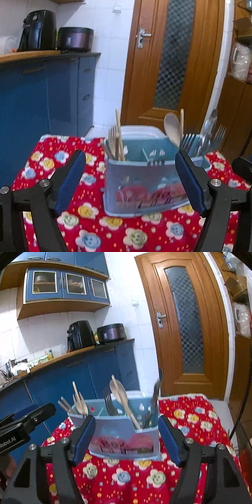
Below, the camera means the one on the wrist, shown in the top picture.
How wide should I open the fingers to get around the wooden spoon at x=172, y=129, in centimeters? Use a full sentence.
The wooden spoon at x=172, y=129 has a width of 2.6 cm.
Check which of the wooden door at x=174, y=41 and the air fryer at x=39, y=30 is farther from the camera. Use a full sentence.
Of the wooden door at x=174, y=41 and the air fryer at x=39, y=30, the one with the larger depth is the wooden door.
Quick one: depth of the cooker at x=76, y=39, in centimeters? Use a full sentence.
Measured from the camera, the cooker at x=76, y=39 is 103.6 cm away.
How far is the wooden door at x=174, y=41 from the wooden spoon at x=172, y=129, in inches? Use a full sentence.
The real-world distance between the wooden door at x=174, y=41 and the wooden spoon at x=172, y=129 is approximately 48.8 in.
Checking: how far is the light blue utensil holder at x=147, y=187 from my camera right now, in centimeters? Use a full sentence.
Looking through the camera, the light blue utensil holder at x=147, y=187 is about 21.0 cm away.
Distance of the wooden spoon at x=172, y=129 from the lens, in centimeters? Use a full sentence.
In this image, the depth of the wooden spoon at x=172, y=129 is roughly 25.0 cm.
